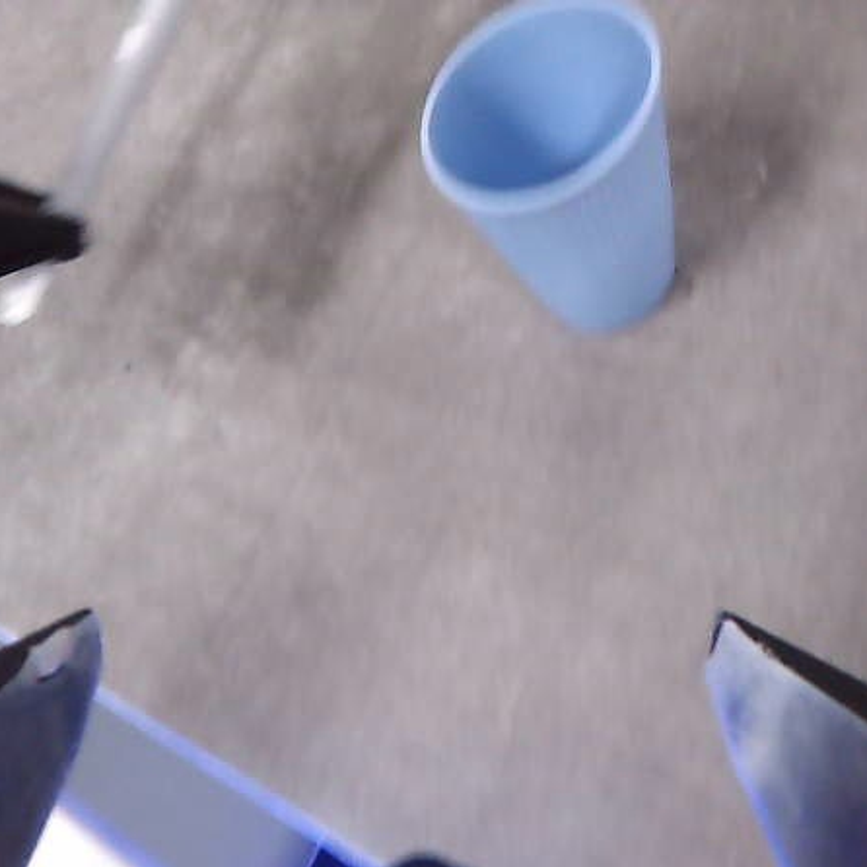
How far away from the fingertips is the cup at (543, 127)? 26.1 cm
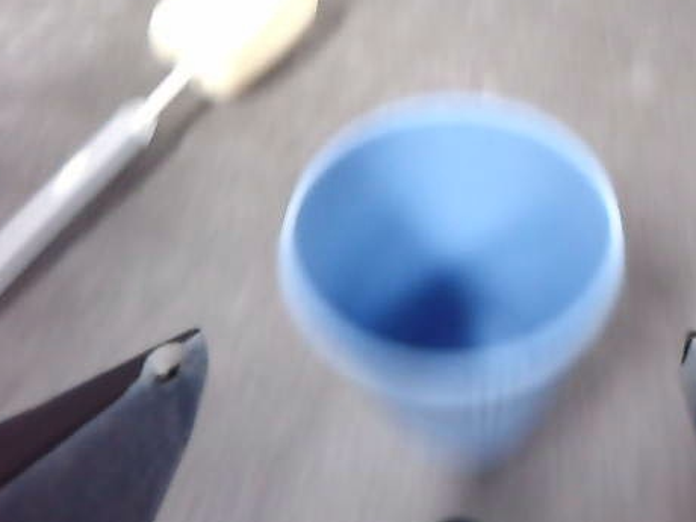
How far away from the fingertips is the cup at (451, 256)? 8.7 cm
